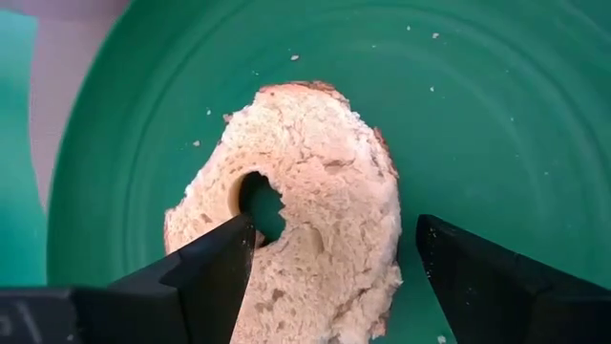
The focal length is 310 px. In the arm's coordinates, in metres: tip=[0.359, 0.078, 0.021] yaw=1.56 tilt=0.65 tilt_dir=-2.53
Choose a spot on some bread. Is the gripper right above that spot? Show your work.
Bread: at (305, 220)
Where the gripper would land: (339, 228)
Gap right in the image ≈ -0.006 m
Gap up in the image ≈ 0.003 m
Image right, in the arm's axes = (cos(yaw), sin(yaw)) = (cos(1.56), sin(1.56)) = (0.011, 1.000)
Image up, in the arm's axes = (-sin(yaw), cos(yaw)) = (-1.000, 0.011)
Move = gap right × image right + gap up × image up = -0.006 × (0.011, 1.000) + 0.003 × (-1.000, 0.011) = (-0.003, -0.006) m
Goal = tip + move = (0.359, 0.078) + (-0.003, -0.006) = (0.356, 0.072) m
Length of the move = √((-0.003)² + (-0.006)²) = 0.007 m
Lined up (within 0.02 m)? 0.007 < 0.02, so yes
